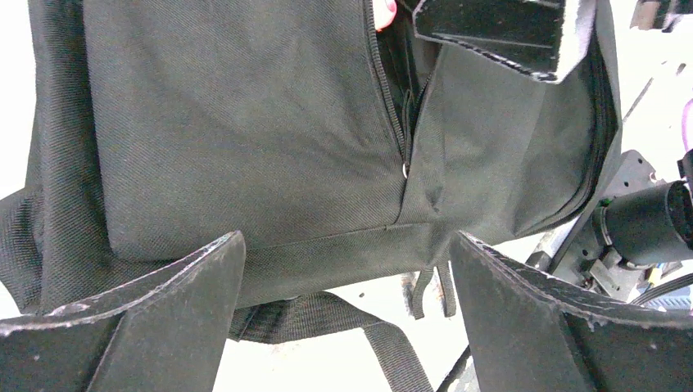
The distance between the camera and pixel (342,339) comes out to 230 millimetres.
The distance between the camera and pixel (323,213) comes out to 182 millimetres.
The distance between the camera and pixel (249,31) comes out to 195 millimetres.
The distance between the camera and pixel (663,253) comes out to 273 millimetres.
The distance between the camera and pixel (323,304) comes out to 204 millimetres.
